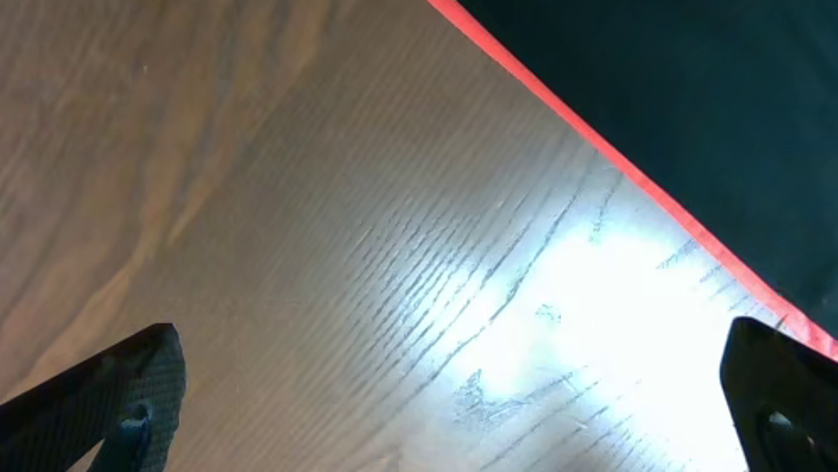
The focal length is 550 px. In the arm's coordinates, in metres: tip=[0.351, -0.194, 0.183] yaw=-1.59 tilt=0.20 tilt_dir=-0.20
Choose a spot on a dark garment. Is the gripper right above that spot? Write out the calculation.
Dark garment: pixel (744, 5)
Going straight down, the gripper lands at: (436, 147)
Gap right in the picture ≈ 0.148 m
Gap up in the picture ≈ 0.072 m
Picture right, in the arm's axes = (cos(yaw), sin(yaw)) = (cos(-1.59), sin(-1.59)) = (-0.019, -1.000)
Picture up, in the arm's axes = (-sin(yaw), cos(yaw)) = (1.000, -0.019)
Move = gap right × picture right + gap up × picture up = 0.148 × (-0.019, -1.000) + 0.072 × (1.000, -0.019) = (0.069, -0.149) m
New position = tip + move = (0.351, -0.194) + (0.069, -0.149) = (0.420, -0.343) m
Length of the move = √(0.069² + (-0.149)²) = 0.164 m
Lined up (within 0.02 m)? 0.164 ≥ 0.02, so no
